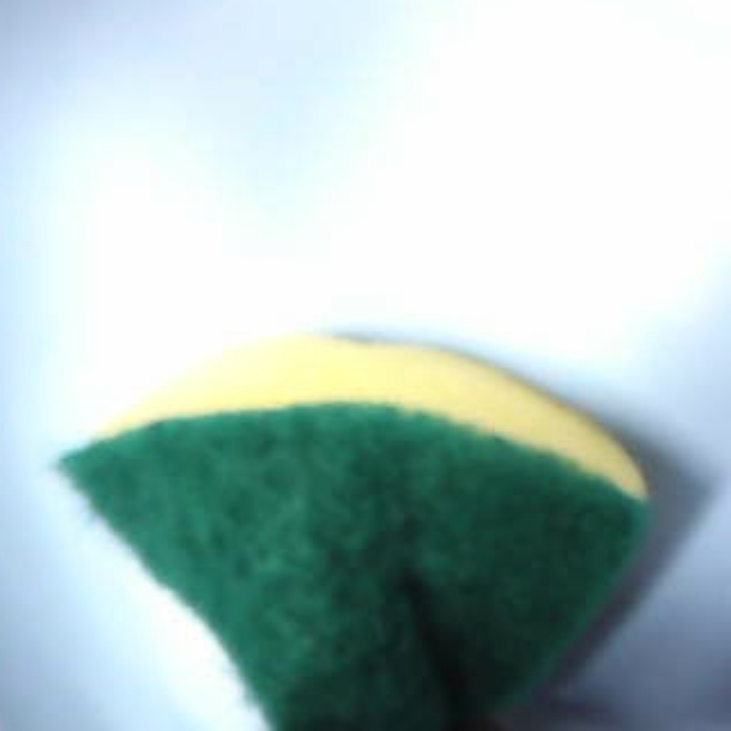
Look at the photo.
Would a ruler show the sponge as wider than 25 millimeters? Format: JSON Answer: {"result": true}
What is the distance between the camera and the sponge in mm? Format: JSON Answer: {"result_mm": 109}
